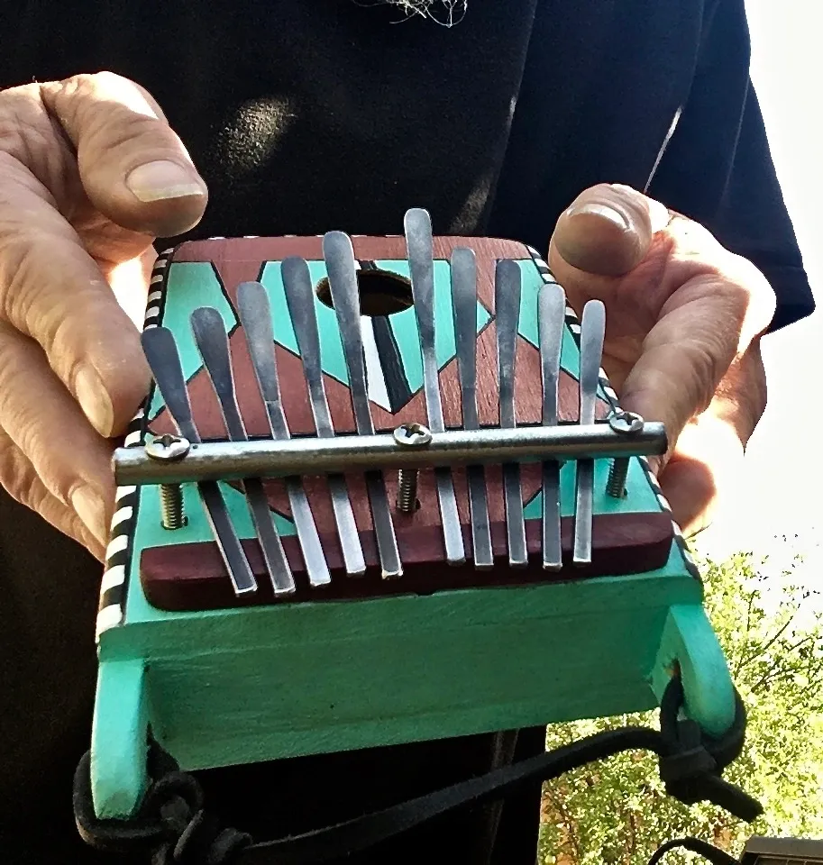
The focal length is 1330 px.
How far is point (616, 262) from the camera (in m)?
0.38
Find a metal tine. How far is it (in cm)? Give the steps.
Pixel: (430, 367)
Endpoints: (416, 207), (454, 564)
Span in pixels = √((454 − 416)² + (564 − 207)²) = 359 px
Actual span ≈ 8.6 cm
Distance from the camera = focal length × actual span ÷ span in pixels = 1330 × 8.6 ÷ 359 = 31.9 cm
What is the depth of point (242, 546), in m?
0.29
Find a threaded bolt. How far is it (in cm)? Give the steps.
Pixel: (169, 490)
Endpoints: (167, 432), (173, 530)
Span in pixels = √((173 − 167)² + (530 − 432)²) = 98 px
Actual span ≈ 2.1 cm
Distance from the camera = focal length × actual span ÷ span in pixels = 1330 × 2.1 ÷ 98 = 28.5 cm
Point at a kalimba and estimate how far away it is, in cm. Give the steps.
Pixel: (379, 512)
Endpoints: (114, 521), (663, 503)
Span in pixels = √((663 − 114)² + (521 − 503)²) = 549 px
Actual span ≈ 12.5 cm
Distance from the camera = focal length × actual span ÷ span in pixels = 1330 × 12.5 ÷ 549 = 30.3 cm
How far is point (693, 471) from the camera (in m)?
0.41
